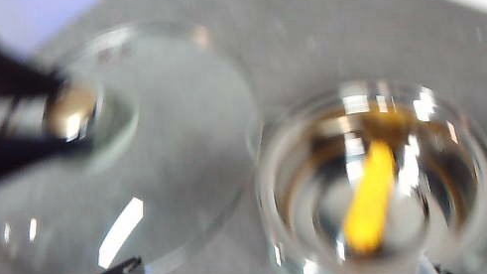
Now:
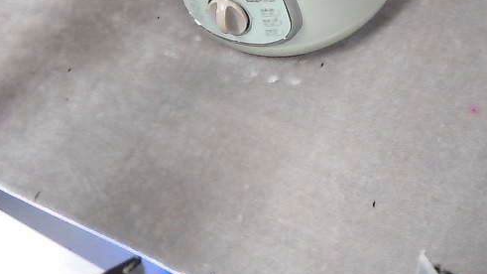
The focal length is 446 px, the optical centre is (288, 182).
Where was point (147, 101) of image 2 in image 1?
out of view
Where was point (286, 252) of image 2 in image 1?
out of view
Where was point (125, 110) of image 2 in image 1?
out of view
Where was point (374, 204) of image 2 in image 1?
out of view
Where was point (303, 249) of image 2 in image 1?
out of view
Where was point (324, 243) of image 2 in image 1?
out of view
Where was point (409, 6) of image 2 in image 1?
out of view
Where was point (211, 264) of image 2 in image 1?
out of view
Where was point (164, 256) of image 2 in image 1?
out of view
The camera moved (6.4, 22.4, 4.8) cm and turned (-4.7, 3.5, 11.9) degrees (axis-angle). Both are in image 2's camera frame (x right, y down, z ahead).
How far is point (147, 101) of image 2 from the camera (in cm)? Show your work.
Same point in image 1: out of view, so can't triangulate
Depth by eye ≈ 49.0 cm
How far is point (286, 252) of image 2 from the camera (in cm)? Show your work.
Same point in image 1: out of view, so can't triangulate
Depth by eye ≈ 40.2 cm
